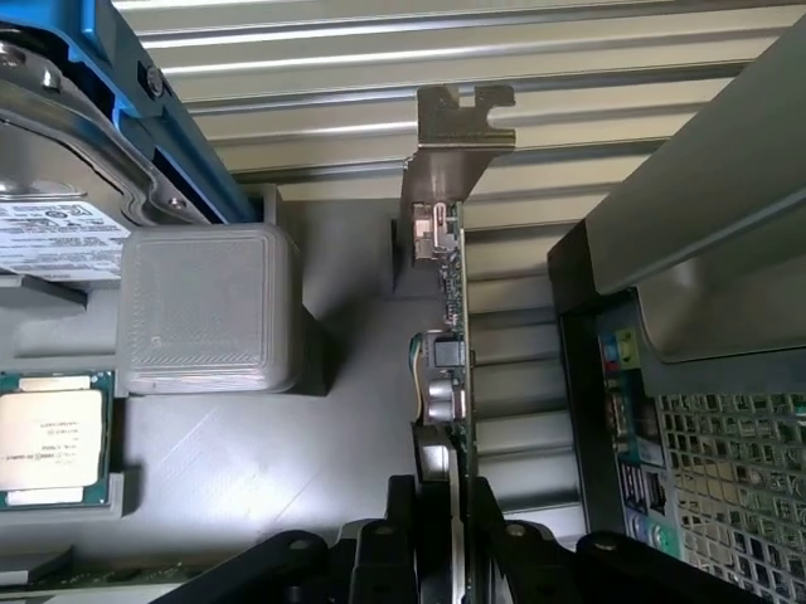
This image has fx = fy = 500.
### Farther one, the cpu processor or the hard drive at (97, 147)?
cpu processor

